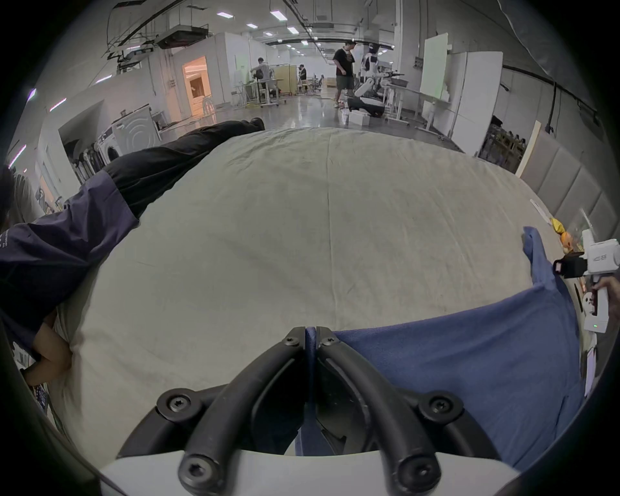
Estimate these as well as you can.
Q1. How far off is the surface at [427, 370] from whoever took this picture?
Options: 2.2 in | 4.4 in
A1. 4.4 in

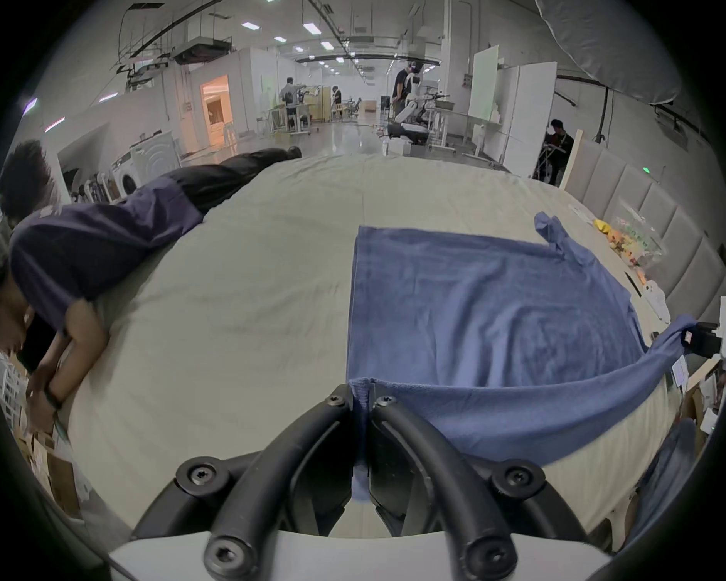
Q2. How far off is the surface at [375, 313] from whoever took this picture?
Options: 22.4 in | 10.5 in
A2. 10.5 in

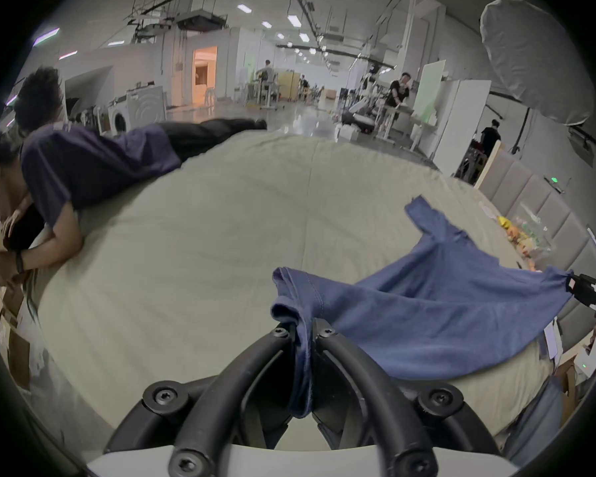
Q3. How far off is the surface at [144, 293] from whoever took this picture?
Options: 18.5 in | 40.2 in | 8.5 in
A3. 8.5 in

